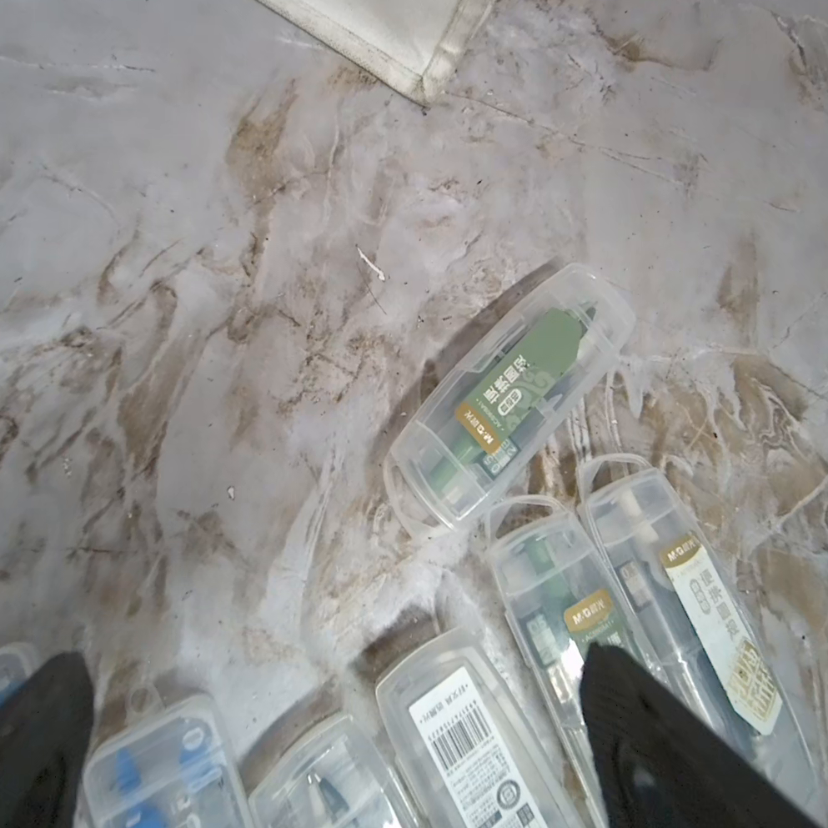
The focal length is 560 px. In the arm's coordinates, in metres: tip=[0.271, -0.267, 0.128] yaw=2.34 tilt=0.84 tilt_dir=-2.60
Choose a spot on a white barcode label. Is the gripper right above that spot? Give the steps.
White barcode label: pixel (493, 780)
Spot straight below the gripper: (266, 626)
Offset right in the picture ≈ 0.078 m
Offset up in the picture ≈ -0.046 m
Picture right, in the arm's axes = (cos(yaw), sin(yaw)) = (cos(2.34), sin(2.34)) = (-0.696, 0.718)
Picture up, in the arm's axes = (-sin(yaw), cos(yaw)) = (-0.718, -0.696)
Move = offset right · picture right + offset up · picture up = 0.078 · (-0.696, 0.718) + (-0.046) · (-0.718, -0.696) = (-0.021, 0.088) m
New position = tip + move = (0.271, -0.267) + (-0.021, 0.088) = (0.250, -0.179) m
Length of the move = √((-0.021)² + 0.088²) = 0.090 m
Lined up (within 0.02 m)? 0.090 ≥ 0.02, so no
